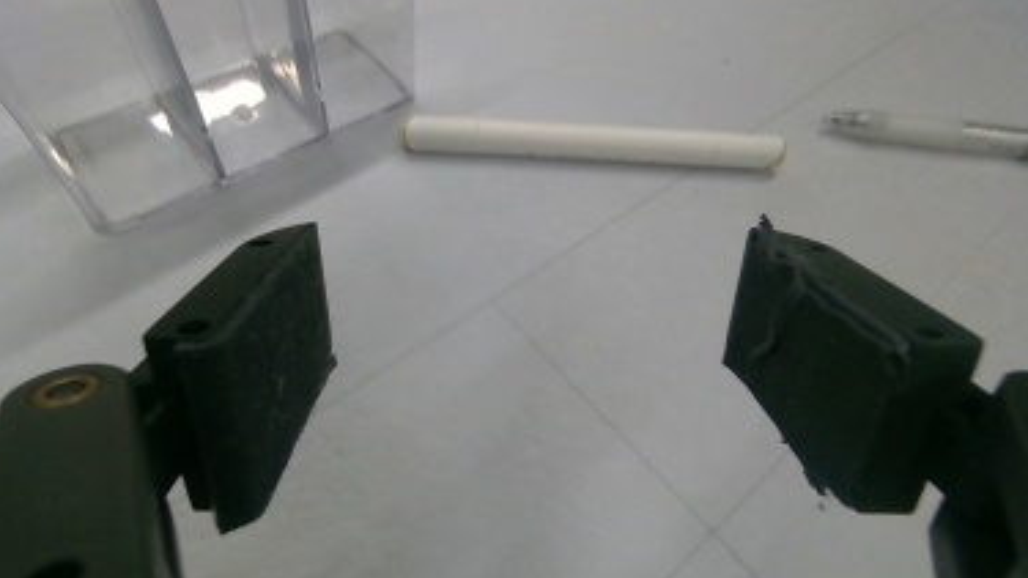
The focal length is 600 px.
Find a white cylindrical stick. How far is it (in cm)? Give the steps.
Location: (437, 135)
Endpoints: (404, 132), (782, 153)
Apparent span = sqrt((782 - 404)^2 + (153 - 132)^2) = 379 px
Actual span: about 14.2 cm
Depth = focal length * actual span / apparent span = 600 * 14.2 / 379 = 22.5 cm
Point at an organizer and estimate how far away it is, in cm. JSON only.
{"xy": [165, 89], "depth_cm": 16.9}
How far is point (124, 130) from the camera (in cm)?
17.4
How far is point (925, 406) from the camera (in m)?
0.075
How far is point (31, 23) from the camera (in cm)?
13.8
